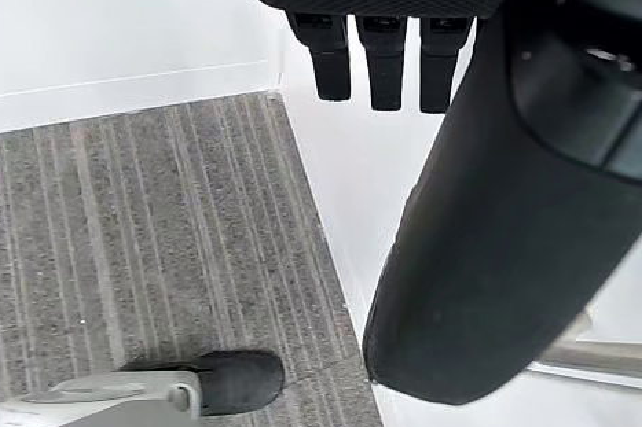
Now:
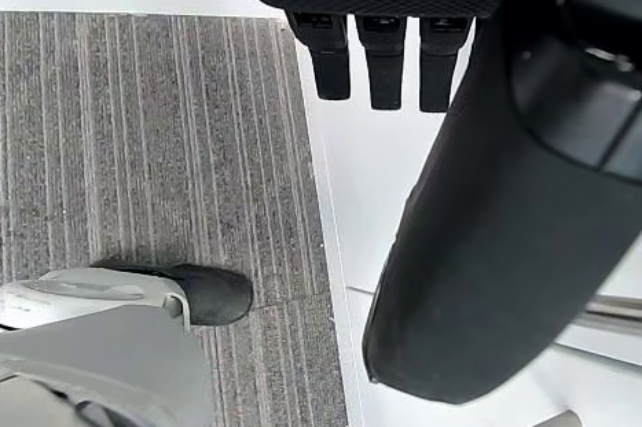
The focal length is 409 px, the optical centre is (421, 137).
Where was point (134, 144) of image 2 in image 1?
[143, 240]
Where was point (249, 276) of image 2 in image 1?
[277, 352]
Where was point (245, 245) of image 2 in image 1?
[268, 320]
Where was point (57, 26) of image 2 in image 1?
[52, 138]
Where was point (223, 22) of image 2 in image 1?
[214, 104]
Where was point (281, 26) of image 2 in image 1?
[270, 97]
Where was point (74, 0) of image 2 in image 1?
[66, 110]
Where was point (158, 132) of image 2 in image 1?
[166, 223]
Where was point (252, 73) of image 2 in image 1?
[249, 147]
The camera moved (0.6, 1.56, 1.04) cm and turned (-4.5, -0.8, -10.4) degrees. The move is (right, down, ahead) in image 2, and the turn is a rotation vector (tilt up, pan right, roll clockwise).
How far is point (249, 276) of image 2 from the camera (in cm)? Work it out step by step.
In image 1: (277, 352)
Lens distortion: small
Without the rotation = (277, 352) rotated by (4.5, 0.8, 10.4) degrees = (256, 284)
Disparity in y = 284 − 276 = 8 px, too small to triangulate
Depth ≈ 56.6 cm
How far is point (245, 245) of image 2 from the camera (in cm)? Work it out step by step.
In image 1: (268, 320)
Lens distortion: small
Without the rotation = (268, 320) rotated by (4.5, 0.8, 10.4) degrees = (252, 253)
Disparity in y = 253 − 245 = 8 px, too small to triangulate
Depth ≈ 57.2 cm
